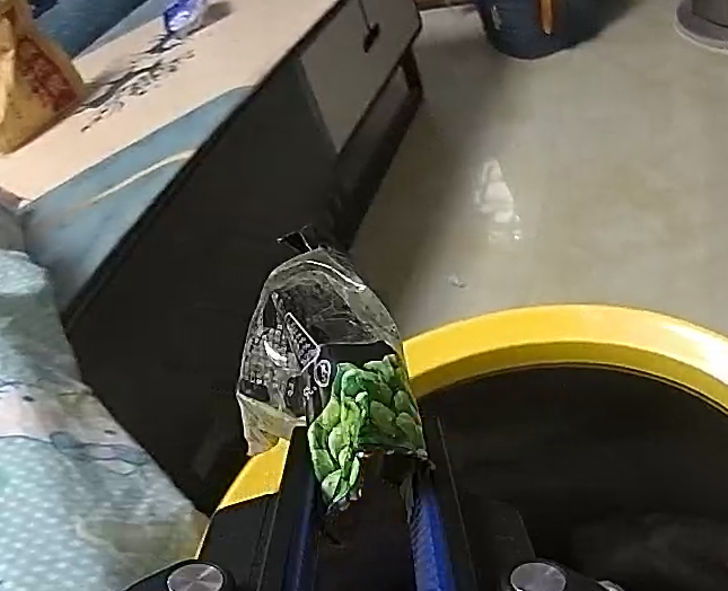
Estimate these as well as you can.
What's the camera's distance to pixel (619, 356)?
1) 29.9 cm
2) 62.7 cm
1) 29.9 cm
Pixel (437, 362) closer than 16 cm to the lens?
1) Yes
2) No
2) No
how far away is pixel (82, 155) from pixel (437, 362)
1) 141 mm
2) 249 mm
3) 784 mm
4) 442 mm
3) 784 mm
